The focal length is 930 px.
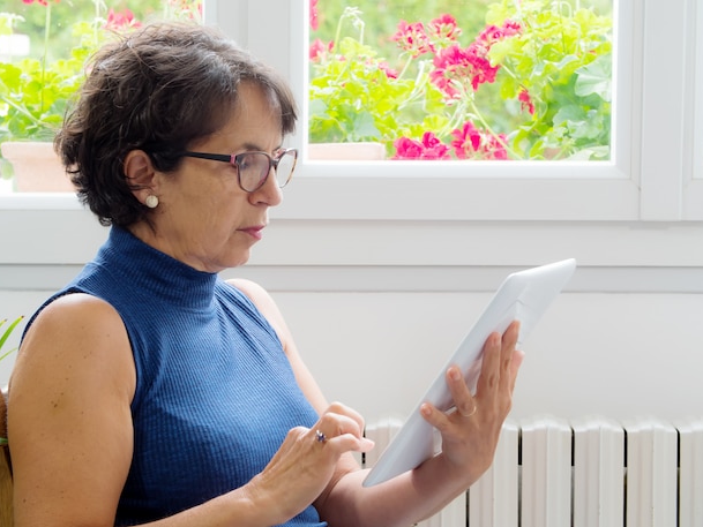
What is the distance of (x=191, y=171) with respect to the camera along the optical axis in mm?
1202

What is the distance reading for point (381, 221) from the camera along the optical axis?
6.29 feet

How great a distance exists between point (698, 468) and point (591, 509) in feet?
0.72

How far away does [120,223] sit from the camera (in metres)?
1.23

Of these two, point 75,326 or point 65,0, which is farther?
point 65,0

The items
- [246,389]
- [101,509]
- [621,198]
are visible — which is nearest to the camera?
[101,509]

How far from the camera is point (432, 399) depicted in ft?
3.77

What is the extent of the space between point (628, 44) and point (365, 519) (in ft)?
3.70

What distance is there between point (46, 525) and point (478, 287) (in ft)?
3.59

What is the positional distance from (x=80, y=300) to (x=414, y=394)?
0.96 metres

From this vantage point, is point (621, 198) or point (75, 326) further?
point (621, 198)

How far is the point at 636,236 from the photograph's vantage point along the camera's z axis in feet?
6.23

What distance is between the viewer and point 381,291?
1.92 meters

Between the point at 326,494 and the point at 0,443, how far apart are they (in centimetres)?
56

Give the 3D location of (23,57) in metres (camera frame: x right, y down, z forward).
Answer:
(-0.73, -0.46, 2.07)

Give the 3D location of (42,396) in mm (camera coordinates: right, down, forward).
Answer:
(-348, 149, 1043)

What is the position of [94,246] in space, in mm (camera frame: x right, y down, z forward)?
(-537, -36, 1934)

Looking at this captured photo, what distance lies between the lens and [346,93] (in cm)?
204

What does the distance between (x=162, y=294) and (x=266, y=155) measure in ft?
0.75

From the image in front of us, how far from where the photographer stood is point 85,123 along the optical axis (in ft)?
3.96

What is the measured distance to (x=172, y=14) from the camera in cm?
203

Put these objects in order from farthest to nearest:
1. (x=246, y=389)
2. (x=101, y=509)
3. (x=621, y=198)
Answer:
(x=621, y=198), (x=246, y=389), (x=101, y=509)
